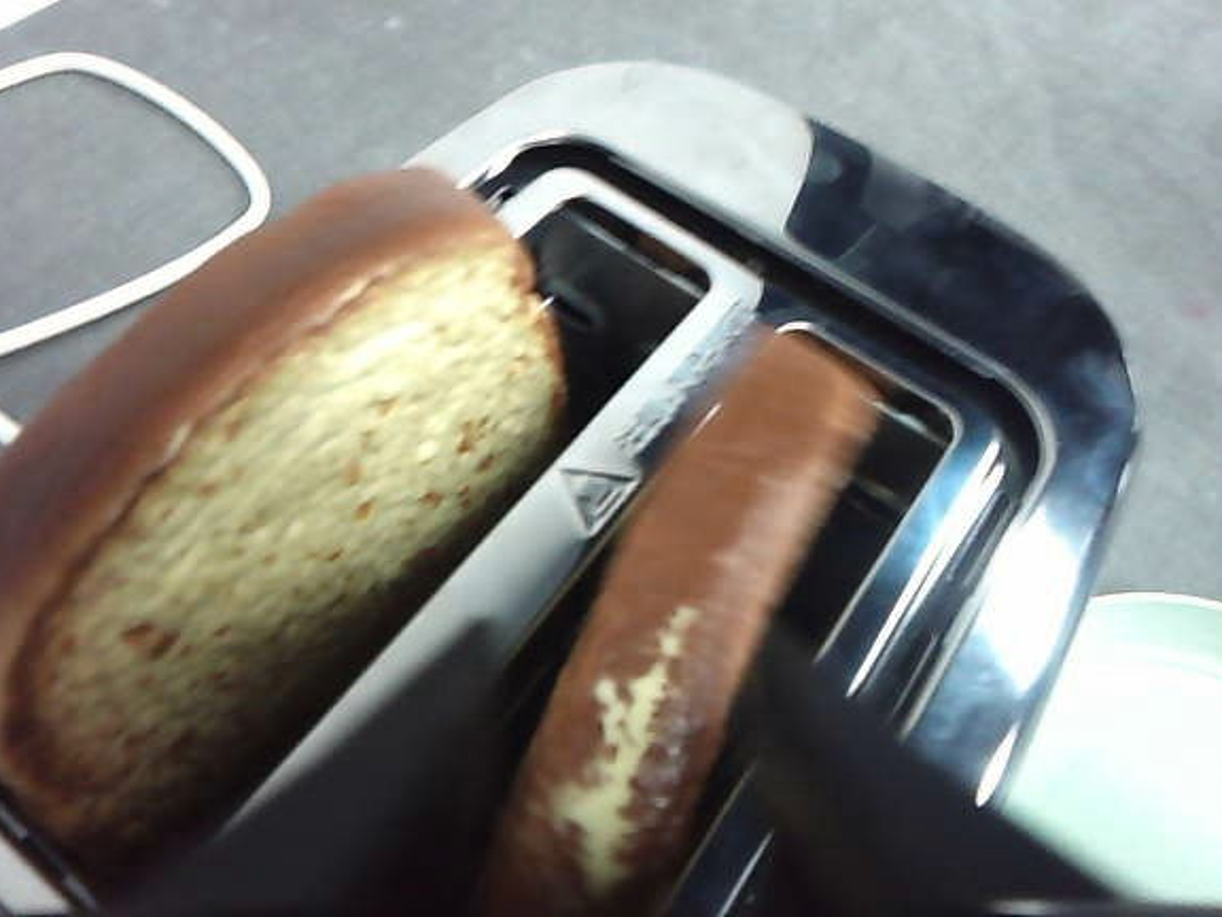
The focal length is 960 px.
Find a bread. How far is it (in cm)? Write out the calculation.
Position in the image: (701, 538)
Edges: (592, 603), (747, 672)
Size in pixels = √((747 − 592)² + (672 − 603)²) = 170 px
Real size ≈ 1.9 cm
Depth = focal length × real size ÷ size in pixels = 960 × 1.9 ÷ 170 = 10.7 cm
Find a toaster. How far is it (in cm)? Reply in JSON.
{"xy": [987, 323], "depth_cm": 18.7}
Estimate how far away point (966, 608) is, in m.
0.15
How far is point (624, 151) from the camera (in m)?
0.20
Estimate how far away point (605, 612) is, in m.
0.11
